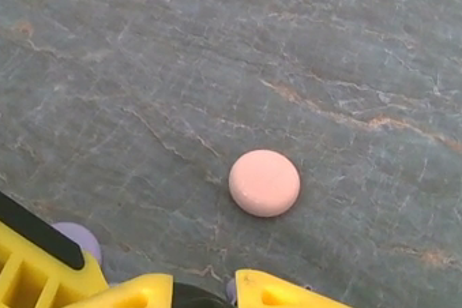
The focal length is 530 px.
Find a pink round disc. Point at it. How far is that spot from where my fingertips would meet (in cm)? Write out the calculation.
Where the fingertips would meet: at (207, 296), depth ≈ 9.3 cm
Pink round disc: at (265, 183), depth ≈ 36.6 cm
Forward = object depth - fingertip depth = 36.6 - 9.3 = 27.3 cm
Right of the fingertips ≈ 4.0 cm
Down from the fingertips ≈ 2.4 cm
Total distance = √(forward² + right² + down²) = √(27.3² + 4.0² + 2.4²) = 27.7 cm
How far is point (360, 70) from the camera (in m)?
0.461
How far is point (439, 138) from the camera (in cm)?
41.9
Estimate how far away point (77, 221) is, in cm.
36.5
